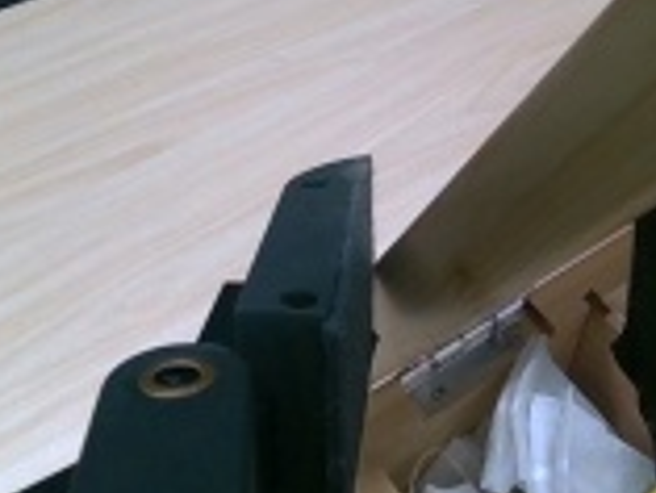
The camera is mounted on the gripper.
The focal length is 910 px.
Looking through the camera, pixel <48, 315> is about 314 mm away.
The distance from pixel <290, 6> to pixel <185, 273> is 152 mm.
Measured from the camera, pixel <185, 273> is 322 mm away.
